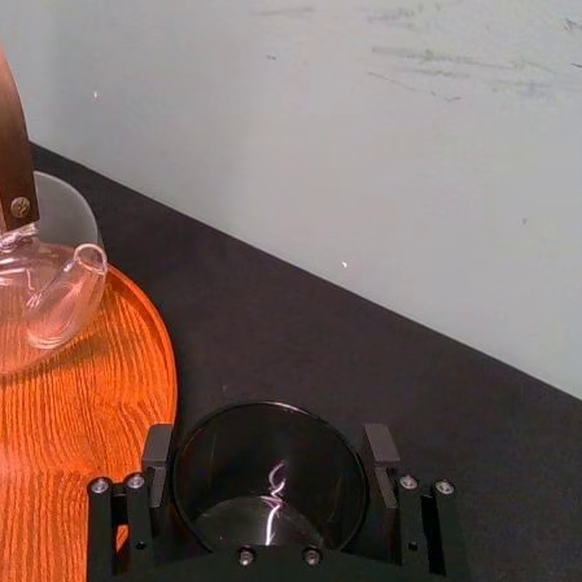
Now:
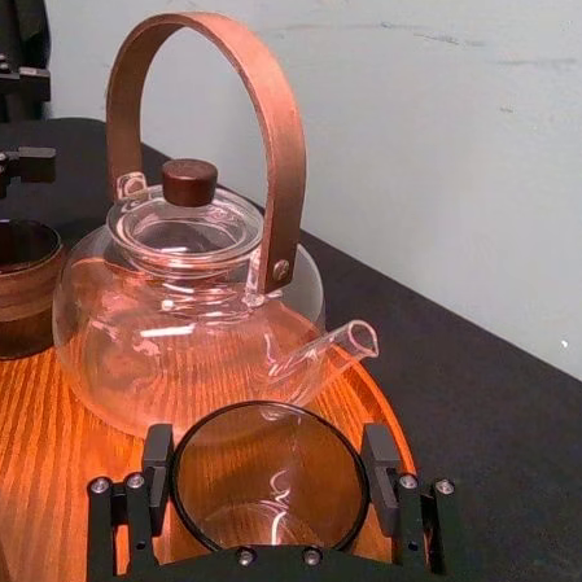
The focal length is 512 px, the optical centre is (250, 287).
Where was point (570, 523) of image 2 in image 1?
[317, 405]
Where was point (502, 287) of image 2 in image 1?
[293, 220]
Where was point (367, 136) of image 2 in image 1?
[168, 91]
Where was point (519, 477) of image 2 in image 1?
[282, 376]
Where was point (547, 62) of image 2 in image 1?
[294, 11]
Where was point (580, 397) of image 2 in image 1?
[351, 307]
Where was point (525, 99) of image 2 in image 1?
[283, 45]
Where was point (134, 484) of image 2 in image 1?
on the gripper
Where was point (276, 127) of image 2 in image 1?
out of view
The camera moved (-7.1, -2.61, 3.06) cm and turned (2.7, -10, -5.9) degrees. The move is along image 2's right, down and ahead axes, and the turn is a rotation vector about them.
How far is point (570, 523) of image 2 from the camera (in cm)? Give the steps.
Match in image 1: (317, 405)
Lens distortion: small
Without the rotation = (317, 405) rotated by (-2.7, 10, 5.9) degrees = (398, 447)
Disparity in x = 398 - 570 = -172 px
Pixels from centre = 398 - 250 = 148 px
Depth = (focal length × move right - pixels from centre × move ahead) / disparity = (512 × (-7.1) - 148 × 3.06) / (-172) = (-3635.2 - 452.88) / (-172) = -4088.08 / (-172) = 23.8 cm
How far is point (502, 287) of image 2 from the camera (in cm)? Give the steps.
Match in image 1: (293, 220)
Lens distortion: small
Without the rotation = (293, 220) rotated by (-2.7, 10, 5.9) degrees = (390, 252)
Disparity in x = 390 - 502 = -112 px
Pixels from centre = 390 - 250 = 140 px
Depth = (focal length × move right - pixels from centre × move ahead) / disparity = (512 × (-7.1) - 140 × 3.06) / (-112) = (-3635.2 - 428.4) / (-112) = -4063.6 / (-112) = 36.3 cm
